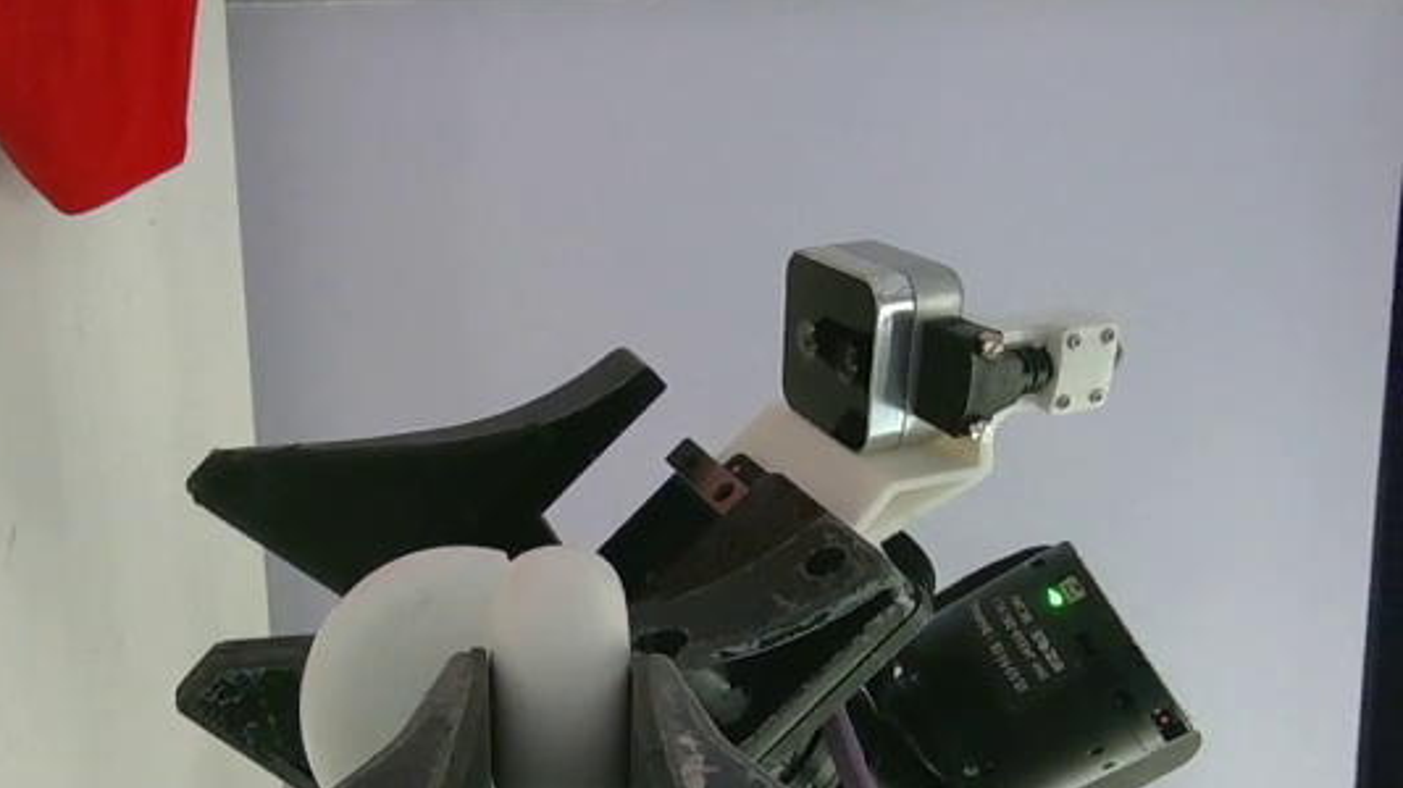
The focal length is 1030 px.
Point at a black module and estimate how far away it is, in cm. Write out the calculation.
Position in the image: (1025, 697)
Endpoints: (929, 768), (1127, 634)
Apparent size = sqrt((1127 - 929)**2 + (768 - 634)**2) = 239 px
Actual size ~ 5.8 cm
Distance from the camera = focal length * actual size / apparent size = 1030 * 5.8 / 239 = 25.0 cm
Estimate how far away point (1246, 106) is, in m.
0.817
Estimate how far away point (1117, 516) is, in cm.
85.2
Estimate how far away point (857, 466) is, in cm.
23.9
